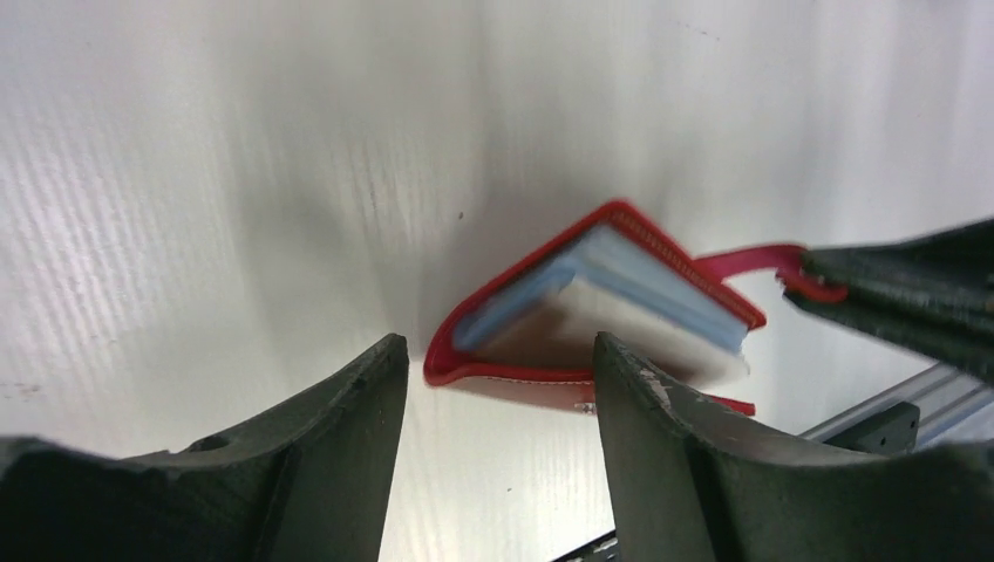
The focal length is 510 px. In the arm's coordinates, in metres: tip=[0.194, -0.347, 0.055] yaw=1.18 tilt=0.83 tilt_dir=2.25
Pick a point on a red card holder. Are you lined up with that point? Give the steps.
Red card holder: at (454, 365)
Going straight down, the gripper lands at: (479, 334)
Gap right in the image ≈ -0.005 m
Gap up in the image ≈ -0.013 m
Image right, in the arm's axes = (cos(yaw), sin(yaw)) = (cos(1.18), sin(1.18)) = (0.381, 0.925)
Image up, in the arm's axes = (-sin(yaw), cos(yaw)) = (-0.925, 0.381)
Move = gap right × image right + gap up × image up = -0.005 × (0.381, 0.925) + (-0.013) × (-0.925, 0.381) = (0.010, -0.010) m
Target = tip + move = (0.194, -0.347) + (0.010, -0.010) = (0.204, -0.357) m
Length of the move = √(0.010² + (-0.010)²) = 0.014 m
Lined up (within 0.02 m)? 0.014 < 0.02, so yes
